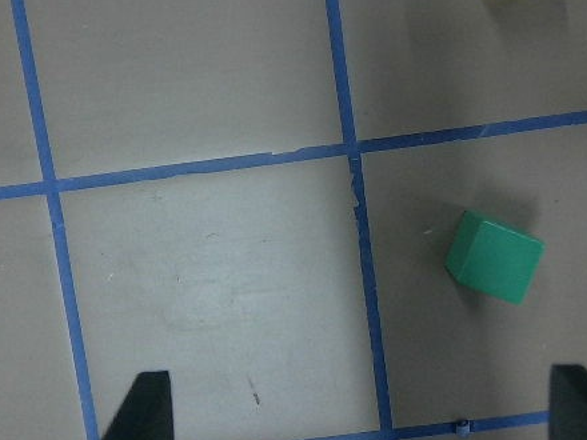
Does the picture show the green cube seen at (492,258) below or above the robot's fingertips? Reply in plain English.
In the picture, the green cube seen at (492,258) is above the robot's fingertips.
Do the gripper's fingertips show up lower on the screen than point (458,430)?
No.
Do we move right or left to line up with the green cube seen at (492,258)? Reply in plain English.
Relative to my fingers, the green cube seen at (492,258) is on my right.
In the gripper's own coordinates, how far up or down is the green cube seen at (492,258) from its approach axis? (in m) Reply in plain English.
For the arm to point straight at the green cube seen at (492,258), its up/down shift in the tool frame is 0.045 metres down.
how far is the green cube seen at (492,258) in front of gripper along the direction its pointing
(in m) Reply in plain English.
The along-axis distance from the fingertips to the green cube seen at (492,258) works out to 0.286 metres.
